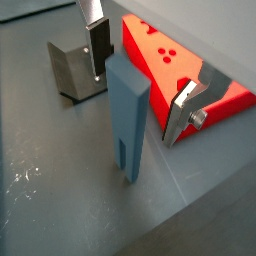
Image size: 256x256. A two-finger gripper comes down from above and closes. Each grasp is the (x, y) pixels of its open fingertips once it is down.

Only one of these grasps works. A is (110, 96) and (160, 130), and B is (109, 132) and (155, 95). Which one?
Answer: B

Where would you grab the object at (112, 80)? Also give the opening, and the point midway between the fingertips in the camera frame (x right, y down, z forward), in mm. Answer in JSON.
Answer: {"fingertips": [[95, 74], [161, 138]], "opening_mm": 85, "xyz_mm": [0, -18, 148]}

